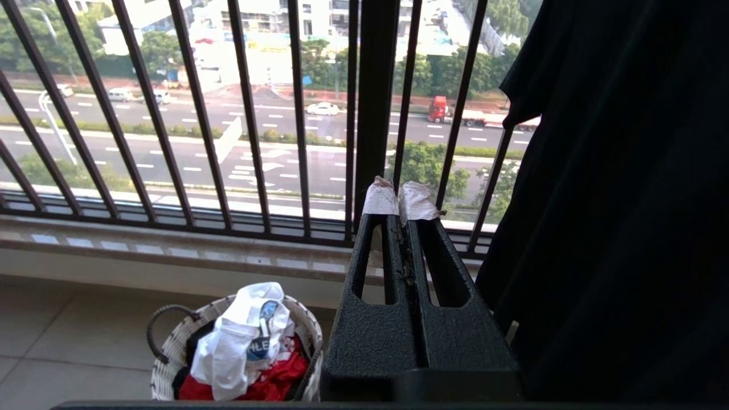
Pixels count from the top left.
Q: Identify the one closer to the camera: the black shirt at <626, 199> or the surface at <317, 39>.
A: The nearer one is the black shirt at <626, 199>.
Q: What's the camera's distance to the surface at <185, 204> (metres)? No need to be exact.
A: The depth is 1.13 metres.
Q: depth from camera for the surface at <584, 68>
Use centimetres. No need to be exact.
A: It's about 41 centimetres away.
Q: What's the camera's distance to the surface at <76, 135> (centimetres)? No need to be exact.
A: The surface at <76, 135> sits about 102 centimetres away.
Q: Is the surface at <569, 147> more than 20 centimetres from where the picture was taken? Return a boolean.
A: true
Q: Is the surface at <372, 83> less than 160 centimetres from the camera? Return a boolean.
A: true
